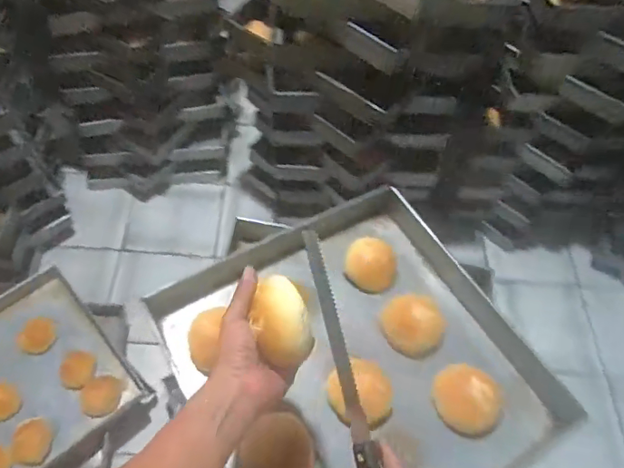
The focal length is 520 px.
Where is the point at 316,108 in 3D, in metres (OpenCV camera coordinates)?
(0.011, -0.300, 1.244)

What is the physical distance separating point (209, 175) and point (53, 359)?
79.9 centimetres

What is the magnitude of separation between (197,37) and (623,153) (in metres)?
1.29

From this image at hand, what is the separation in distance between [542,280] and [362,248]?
1.25 meters

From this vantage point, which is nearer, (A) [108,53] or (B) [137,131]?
(A) [108,53]

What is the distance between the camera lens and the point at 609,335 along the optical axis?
6.383ft

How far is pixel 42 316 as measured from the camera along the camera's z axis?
139.8 cm

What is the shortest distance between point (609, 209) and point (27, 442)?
1.80 meters

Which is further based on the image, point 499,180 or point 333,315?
point 499,180

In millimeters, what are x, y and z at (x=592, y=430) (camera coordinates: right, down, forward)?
(819, 574, 1573)

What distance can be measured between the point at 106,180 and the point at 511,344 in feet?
4.60

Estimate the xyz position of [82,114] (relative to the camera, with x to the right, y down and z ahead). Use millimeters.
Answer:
(-725, -376, 1595)

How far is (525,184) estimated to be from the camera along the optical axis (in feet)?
5.57

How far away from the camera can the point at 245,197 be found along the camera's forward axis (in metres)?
1.87

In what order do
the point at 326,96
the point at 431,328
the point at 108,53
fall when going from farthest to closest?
the point at 108,53 > the point at 326,96 > the point at 431,328

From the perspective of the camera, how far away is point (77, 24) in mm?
1392

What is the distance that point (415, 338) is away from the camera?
0.77 m

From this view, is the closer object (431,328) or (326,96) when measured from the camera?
(431,328)

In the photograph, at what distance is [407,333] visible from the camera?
0.77 meters

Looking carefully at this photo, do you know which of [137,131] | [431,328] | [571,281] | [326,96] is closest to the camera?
[431,328]

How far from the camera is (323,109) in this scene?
1243 mm

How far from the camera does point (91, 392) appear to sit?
1.29 m

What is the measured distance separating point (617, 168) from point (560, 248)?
355 mm
